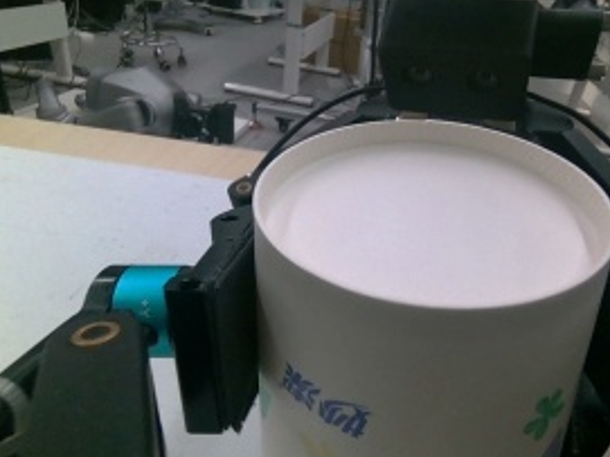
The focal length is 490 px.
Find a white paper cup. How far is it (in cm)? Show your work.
Pixel: (437, 237)
Edge pixels: (262, 312), (595, 312)
Apparent size = 595 − 262 = 333 px
Physical size ≈ 5.1 cm
Distance from the camera = focal length × physical size / apparent size = 490 × 5.1 / 333 = 7.5 cm
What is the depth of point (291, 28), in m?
2.39
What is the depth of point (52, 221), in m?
0.36
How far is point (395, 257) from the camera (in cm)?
7.2
